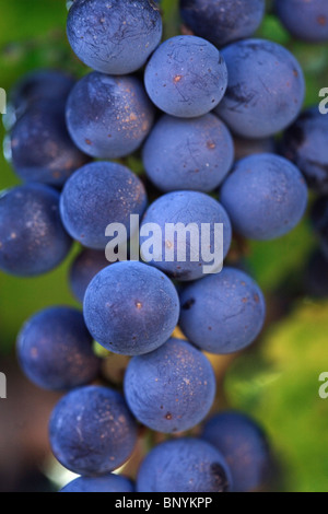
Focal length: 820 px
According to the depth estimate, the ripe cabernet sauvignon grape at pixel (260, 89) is 11.3 centimetres from the camera.
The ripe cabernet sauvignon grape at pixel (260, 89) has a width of 1.4 centimetres.
